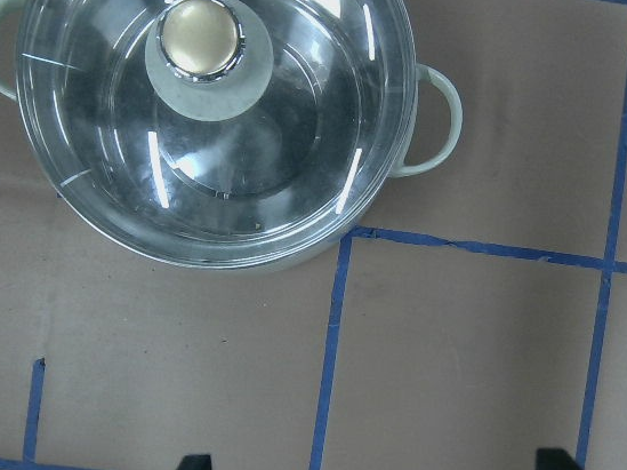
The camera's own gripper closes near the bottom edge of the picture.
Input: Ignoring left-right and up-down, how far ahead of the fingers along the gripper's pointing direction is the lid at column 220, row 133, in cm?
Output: roughly 27.3 centimeters
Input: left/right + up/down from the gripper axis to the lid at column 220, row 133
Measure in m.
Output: 0.099 meters left and 0.136 meters up
